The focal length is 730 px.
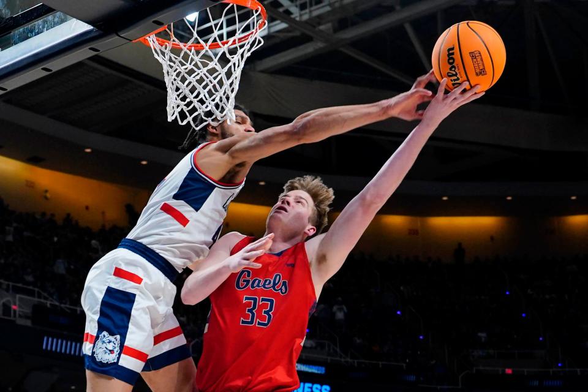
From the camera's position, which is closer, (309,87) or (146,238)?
(146,238)

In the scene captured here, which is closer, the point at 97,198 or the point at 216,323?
the point at 216,323

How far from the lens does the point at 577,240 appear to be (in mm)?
24469

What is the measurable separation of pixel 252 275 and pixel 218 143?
27.9 inches

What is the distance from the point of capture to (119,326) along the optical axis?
3.37 m

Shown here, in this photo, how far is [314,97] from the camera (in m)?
16.5

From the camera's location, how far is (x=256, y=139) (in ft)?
11.5

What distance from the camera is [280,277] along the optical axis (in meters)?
3.44

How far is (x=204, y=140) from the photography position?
4199 mm

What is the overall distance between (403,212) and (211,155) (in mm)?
21061

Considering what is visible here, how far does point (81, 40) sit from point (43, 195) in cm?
1790

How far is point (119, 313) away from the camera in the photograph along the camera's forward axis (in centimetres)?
340

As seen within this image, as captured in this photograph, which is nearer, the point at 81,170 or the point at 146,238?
the point at 146,238

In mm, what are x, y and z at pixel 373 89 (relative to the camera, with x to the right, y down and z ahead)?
(1883, -2504, 17250)

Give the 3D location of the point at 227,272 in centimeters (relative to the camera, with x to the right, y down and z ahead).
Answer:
(-29, 34, 321)

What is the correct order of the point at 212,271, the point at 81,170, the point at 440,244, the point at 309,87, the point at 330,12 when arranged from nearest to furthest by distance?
the point at 212,271 < the point at 330,12 < the point at 309,87 < the point at 81,170 < the point at 440,244

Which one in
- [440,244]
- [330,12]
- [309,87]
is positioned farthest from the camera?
[440,244]

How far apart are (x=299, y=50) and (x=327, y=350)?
6281mm

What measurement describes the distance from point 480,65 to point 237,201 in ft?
65.9

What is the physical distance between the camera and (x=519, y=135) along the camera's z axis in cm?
1781

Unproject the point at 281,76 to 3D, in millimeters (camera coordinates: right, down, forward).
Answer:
(-279, -2650, 16281)

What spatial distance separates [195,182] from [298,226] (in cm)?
56

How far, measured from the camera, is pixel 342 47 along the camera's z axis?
49.9 ft
